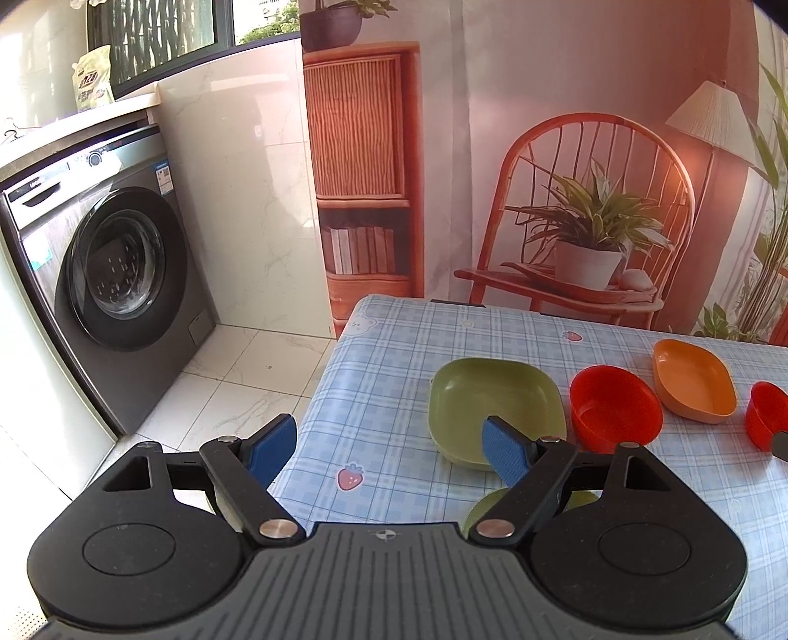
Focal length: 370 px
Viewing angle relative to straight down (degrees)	55 degrees
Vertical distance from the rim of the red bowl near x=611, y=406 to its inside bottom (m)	0.044 m
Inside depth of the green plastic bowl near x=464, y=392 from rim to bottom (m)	0.028 m
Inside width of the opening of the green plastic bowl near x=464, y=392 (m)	0.145 m
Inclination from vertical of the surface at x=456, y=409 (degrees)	71 degrees
